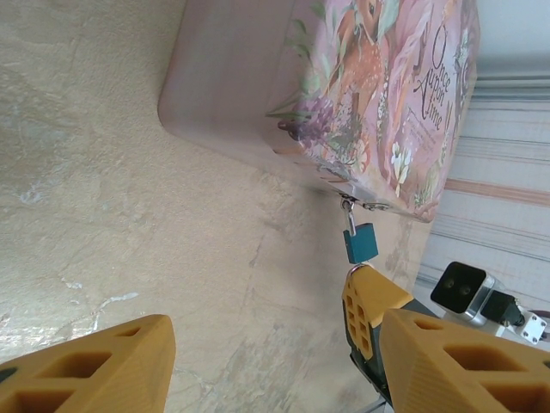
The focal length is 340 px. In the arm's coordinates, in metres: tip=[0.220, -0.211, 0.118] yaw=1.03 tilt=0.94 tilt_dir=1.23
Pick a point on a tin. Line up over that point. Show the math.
Tin: at (241, 77)
Spot straight below the gripper: (94, 238)
Error right in the image ~ 0.041 m
Error up in the image ~ 0.069 m
Image right, in the arm's axes = (cos(yaw), sin(yaw)) = (cos(1.03), sin(1.03)) = (0.515, 0.857)
Image up, in the arm's axes = (-sin(yaw), cos(yaw)) = (-0.857, 0.515)
Move = error right * image right + error up * image up = 0.041 * (0.515, 0.857) + 0.069 * (-0.857, 0.515) = (-0.038, 0.071) m
New position = tip + move = (0.220, -0.211) + (-0.038, 0.071) = (0.182, -0.140) m
Length of the move = sqrt((-0.038)**2 + 0.071**2) = 0.081 m
Lined up before the move (within 0.02 m)? 0.081 >= 0.02, so no
